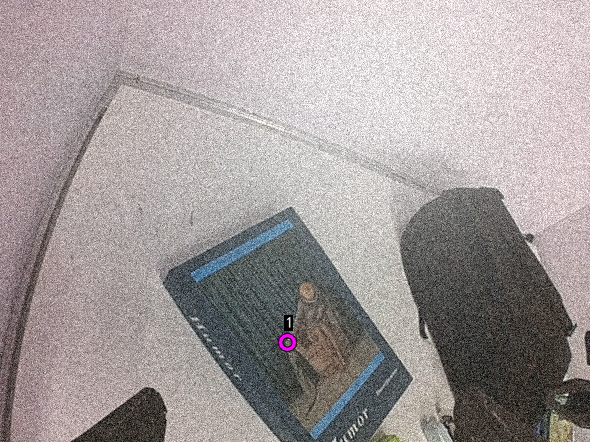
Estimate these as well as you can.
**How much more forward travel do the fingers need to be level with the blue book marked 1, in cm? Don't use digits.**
nineteen centimetres

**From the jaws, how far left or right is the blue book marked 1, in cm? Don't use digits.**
three centimetres to the left

